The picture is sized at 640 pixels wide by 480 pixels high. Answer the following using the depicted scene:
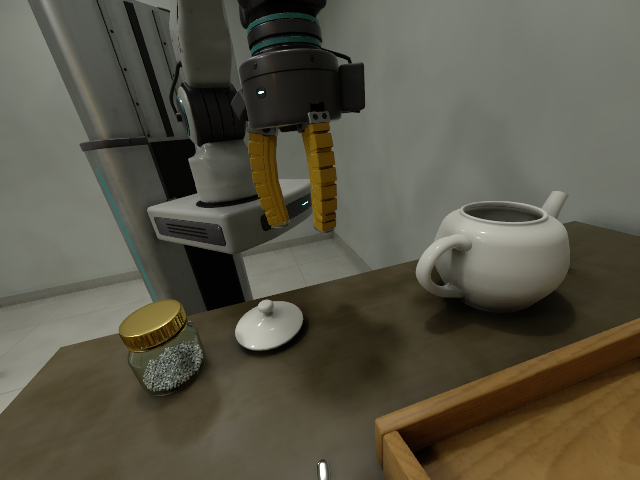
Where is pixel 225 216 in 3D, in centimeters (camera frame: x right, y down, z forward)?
(-16.2, -4.0, 42.4)

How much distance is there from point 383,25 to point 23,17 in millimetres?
2063

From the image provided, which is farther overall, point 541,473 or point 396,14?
point 396,14

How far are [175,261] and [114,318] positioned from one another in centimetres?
151.5

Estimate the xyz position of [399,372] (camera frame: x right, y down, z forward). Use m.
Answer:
(0.079, 0.131, 0.245)

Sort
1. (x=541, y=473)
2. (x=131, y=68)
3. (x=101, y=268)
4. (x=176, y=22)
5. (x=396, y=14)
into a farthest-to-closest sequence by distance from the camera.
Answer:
(x=101, y=268) > (x=396, y=14) > (x=131, y=68) > (x=176, y=22) > (x=541, y=473)

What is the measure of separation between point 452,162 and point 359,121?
775 millimetres

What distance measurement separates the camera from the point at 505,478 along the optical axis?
159 mm

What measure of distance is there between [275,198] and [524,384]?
262 mm

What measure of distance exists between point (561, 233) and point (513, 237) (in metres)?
0.051

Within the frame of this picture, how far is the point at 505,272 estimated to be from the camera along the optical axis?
0.258 meters

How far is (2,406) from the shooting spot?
3.691 feet

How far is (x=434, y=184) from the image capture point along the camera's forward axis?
0.948 metres

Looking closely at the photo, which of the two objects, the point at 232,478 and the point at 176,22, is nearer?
the point at 232,478

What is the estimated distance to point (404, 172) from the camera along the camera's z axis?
1120 millimetres

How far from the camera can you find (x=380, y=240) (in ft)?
4.909

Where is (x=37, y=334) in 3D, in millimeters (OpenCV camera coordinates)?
(-1799, 602, 1576)

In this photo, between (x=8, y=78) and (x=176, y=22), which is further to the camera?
(x=8, y=78)

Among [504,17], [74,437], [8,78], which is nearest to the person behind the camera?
[74,437]

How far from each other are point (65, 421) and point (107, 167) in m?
0.446

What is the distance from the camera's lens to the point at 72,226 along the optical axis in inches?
73.58

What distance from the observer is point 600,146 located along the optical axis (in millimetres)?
481

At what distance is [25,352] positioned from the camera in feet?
4.710
